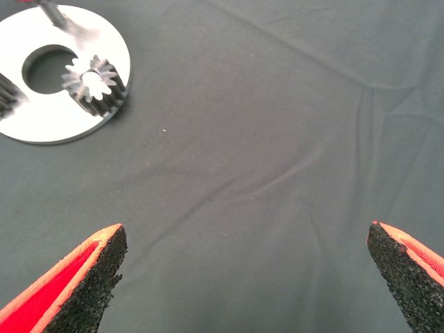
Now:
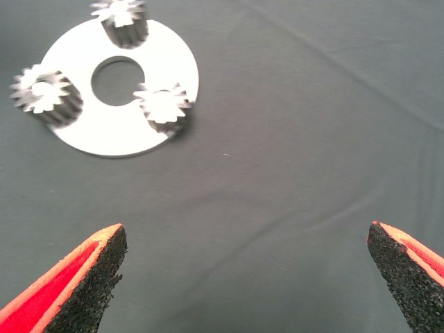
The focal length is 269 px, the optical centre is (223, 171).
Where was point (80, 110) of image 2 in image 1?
[14, 101]
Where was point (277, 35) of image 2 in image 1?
[209, 11]
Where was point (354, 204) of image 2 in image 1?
[293, 167]
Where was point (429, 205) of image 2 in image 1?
[367, 162]
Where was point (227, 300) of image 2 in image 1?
[172, 269]
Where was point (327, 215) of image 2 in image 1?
[267, 180]
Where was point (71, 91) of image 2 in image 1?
[0, 82]
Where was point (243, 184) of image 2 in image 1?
[182, 158]
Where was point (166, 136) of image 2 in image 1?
[102, 118]
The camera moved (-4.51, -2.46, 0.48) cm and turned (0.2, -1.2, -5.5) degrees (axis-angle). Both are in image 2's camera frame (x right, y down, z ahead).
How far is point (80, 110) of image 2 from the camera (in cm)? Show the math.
Same point in image 1: (14, 101)
Lens distortion: small
With the camera's turn undone = (14, 101) rotated by (-0.2, 1.2, 5.5) degrees = (31, 84)
Parallax in x = 31 − 80 = -49 px
Pixels from centre = 31 − 223 = -192 px
Depth = (focal length × move right − pixels from centre × move ahead) ÷ parallax = (269 × (-4.51) − (-192) × 0.48) ÷ (-49) = (-1213.19 − (-92.16)) ÷ (-49) = -1121.03 ÷ (-49) = 22.9 cm
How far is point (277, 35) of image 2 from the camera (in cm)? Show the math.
Same point in image 1: (209, 11)
Lens distortion: small
With the camera's turn undone = (209, 11) rotated by (-0.2, 1.2, 5.5) degrees = (230, 12)
Parallax in x = 230 − 277 = -47 px
Pixels from centre = 230 − 223 = 7 px
Depth = (focal length × move right − pixels from centre × move ahead) ÷ parallax = (269 × (-4.51) − 7 × 0.48) ÷ (-47) = (-1213.19 − 3.36) ÷ (-47) = -1216.55 ÷ (-47) = 25.9 cm
